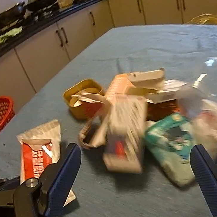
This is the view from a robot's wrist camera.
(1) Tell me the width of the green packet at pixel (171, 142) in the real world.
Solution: about 46 millimeters
